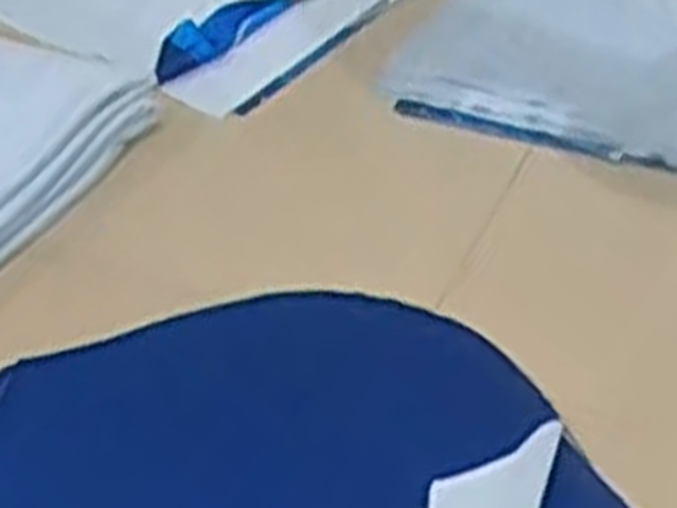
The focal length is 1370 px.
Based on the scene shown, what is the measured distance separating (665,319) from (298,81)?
41.2 cm

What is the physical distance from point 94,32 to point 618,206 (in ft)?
1.80

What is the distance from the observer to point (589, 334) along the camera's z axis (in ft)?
3.10

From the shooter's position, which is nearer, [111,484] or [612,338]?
[111,484]

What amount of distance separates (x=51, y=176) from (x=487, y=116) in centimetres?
35.9

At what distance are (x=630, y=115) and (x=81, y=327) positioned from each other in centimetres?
47.8

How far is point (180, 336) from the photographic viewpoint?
0.95 meters

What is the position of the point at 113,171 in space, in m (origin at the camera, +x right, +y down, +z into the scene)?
(-0.183, -0.067, 1.117)

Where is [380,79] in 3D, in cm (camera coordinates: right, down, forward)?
(3.7, -15.3, 120.4)

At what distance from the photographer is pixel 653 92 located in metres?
1.16

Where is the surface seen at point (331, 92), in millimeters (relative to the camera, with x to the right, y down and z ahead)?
(-6, -141, 1192)

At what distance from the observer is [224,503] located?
837mm

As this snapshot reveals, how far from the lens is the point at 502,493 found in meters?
0.82

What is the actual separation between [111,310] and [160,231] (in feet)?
0.25

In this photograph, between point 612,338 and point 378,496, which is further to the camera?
point 612,338

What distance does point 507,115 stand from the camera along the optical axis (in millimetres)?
1140

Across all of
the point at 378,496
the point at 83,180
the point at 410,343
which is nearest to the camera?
the point at 378,496

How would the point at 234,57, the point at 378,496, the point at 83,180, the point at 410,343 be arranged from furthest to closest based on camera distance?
the point at 234,57 → the point at 83,180 → the point at 410,343 → the point at 378,496

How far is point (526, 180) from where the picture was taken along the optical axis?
1.07 m

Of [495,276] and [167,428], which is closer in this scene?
[167,428]

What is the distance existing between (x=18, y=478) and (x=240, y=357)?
0.16 meters

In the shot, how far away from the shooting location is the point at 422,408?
86.4 cm

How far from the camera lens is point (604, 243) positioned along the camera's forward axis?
1.01m
